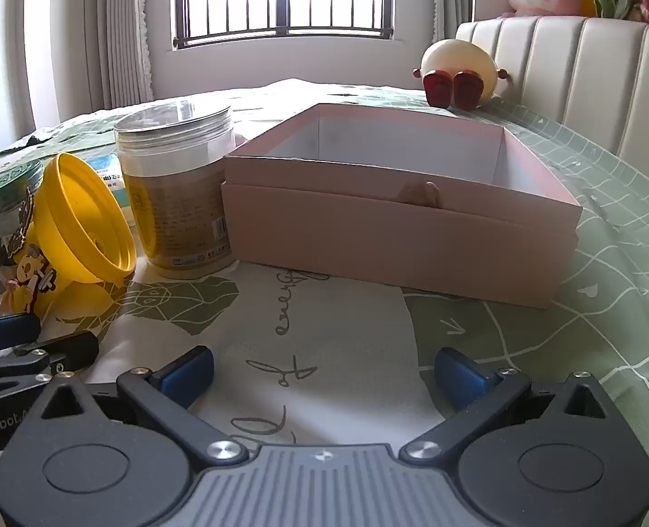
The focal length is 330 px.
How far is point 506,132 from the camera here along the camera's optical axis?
10.83 inches

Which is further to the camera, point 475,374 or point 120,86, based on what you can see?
point 120,86

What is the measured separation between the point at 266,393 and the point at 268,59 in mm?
2141

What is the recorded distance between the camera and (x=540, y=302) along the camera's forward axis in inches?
6.51

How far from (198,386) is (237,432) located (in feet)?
0.080

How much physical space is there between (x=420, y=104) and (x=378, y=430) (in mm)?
830

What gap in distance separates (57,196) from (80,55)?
233.7 centimetres

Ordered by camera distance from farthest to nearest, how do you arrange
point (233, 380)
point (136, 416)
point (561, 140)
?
1. point (561, 140)
2. point (233, 380)
3. point (136, 416)

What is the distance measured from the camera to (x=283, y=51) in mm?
1773

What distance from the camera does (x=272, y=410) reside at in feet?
0.416

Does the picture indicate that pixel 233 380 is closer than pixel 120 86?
Yes

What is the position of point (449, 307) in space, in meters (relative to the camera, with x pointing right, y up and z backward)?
(0.068, -0.023, -0.174)

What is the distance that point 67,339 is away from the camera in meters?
0.128

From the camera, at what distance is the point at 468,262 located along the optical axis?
0.165m

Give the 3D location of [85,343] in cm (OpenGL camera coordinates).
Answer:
(-12.1, -4.0, -13.6)

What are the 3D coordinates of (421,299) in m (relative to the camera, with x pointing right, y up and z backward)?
(0.053, -0.019, -0.178)

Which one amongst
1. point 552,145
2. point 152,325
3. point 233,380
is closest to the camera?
point 233,380

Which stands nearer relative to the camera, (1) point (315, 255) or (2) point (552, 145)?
(1) point (315, 255)

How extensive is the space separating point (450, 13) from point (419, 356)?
7.045 ft

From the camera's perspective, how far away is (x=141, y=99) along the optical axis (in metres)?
1.739

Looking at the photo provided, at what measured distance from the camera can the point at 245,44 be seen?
1732 millimetres

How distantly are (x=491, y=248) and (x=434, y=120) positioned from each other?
0.627 feet

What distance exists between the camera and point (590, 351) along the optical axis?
0.429 ft
